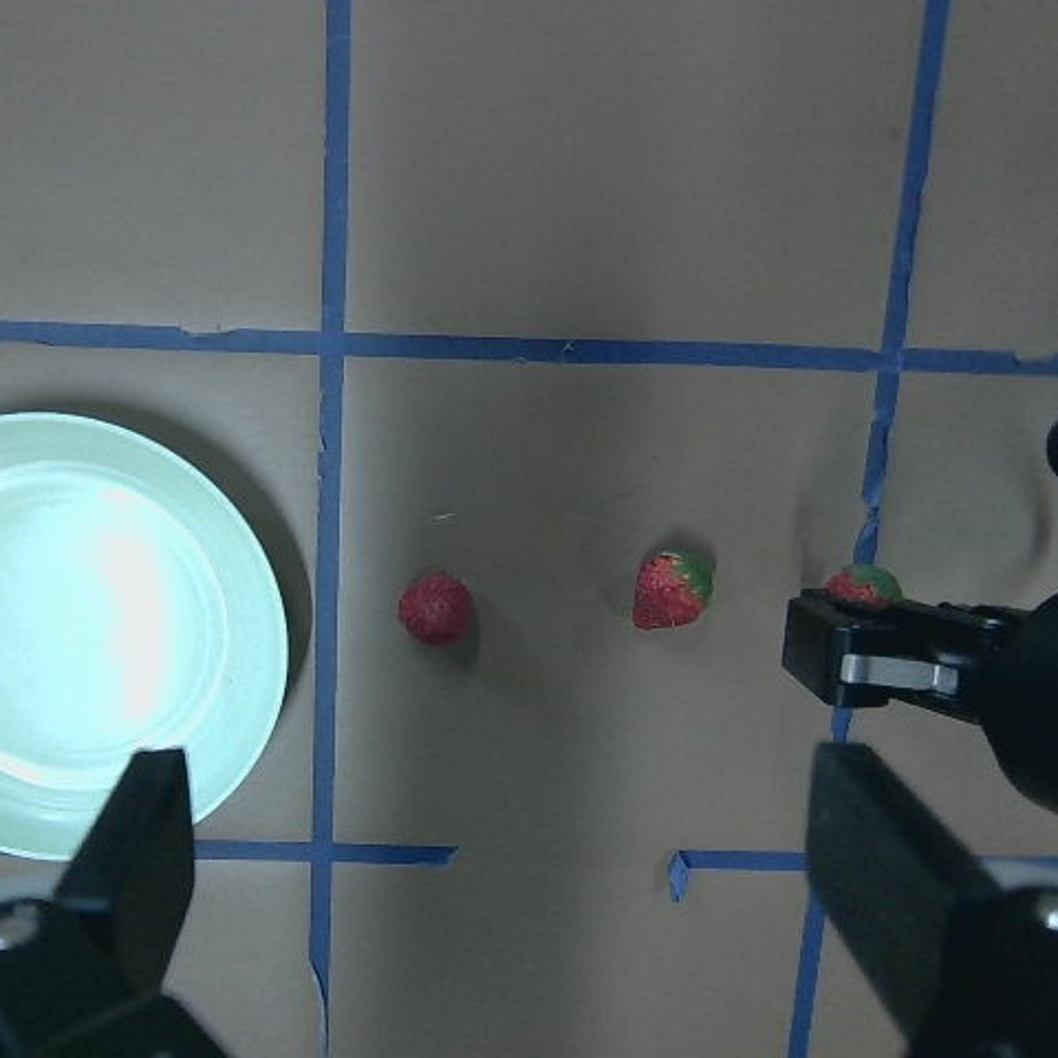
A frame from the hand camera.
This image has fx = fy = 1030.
Work out how far the plate is from the camera's viewpoint. Use mm. 450
How much is the width of the red strawberry near (673, 583)? Use mm. 31
